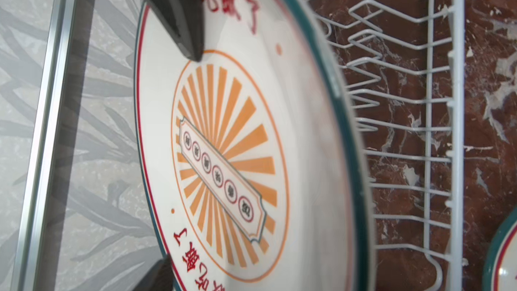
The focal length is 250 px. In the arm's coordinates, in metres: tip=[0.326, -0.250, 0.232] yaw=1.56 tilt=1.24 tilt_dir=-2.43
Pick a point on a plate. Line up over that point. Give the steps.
Plate: at (254, 172)
Going straight down, the gripper lands at: (277, 270)
Error right in the image ≈ -0.001 m
Error up in the image ≈ 0.037 m
Image right, in the arm's axes = (cos(yaw), sin(yaw)) = (cos(1.56), sin(1.56)) = (0.011, 1.000)
Image up, in the arm's axes = (-sin(yaw), cos(yaw)) = (-1.000, 0.011)
Move = error right × image right + error up × image up = -0.001 × (0.011, 1.000) + 0.037 × (-1.000, 0.011) = (-0.037, -0.001) m
New position = tip + move = (0.326, -0.250) + (-0.037, -0.001) = (0.289, -0.251) m
Distance to move = √((-0.037)² + (-0.001)²) = 0.037 m
Lined up to begin with (within 0.02 m)? 0.037 ≥ 0.02, so no
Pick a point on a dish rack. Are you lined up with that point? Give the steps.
Dish rack: at (373, 48)
Going straight down, the gripper lands at: (277, 270)
Error right in the image ≈ -0.064 m (measured parallel to the ground, though from here the point appears right of the landing spot)
Error up in the image ≈ 0.209 m
Image right, in the arm's axes = (cos(yaw), sin(yaw)) = (cos(1.56), sin(1.56)) = (0.011, 1.000)
Image up, in the arm's axes = (-sin(yaw), cos(yaw)) = (-1.000, 0.011)
Move = error right × image right + error up × image up = -0.064 × (0.011, 1.000) + 0.209 × (-1.000, 0.011) = (-0.210, -0.062) m
New position = tip + move = (0.326, -0.250) + (-0.210, -0.062) = (0.116, -0.312) m
Distance to move = √((-0.210)² + (-0.062)²) = 0.219 m
Lined up (within 0.02 m)? 0.219 ≥ 0.02, so no
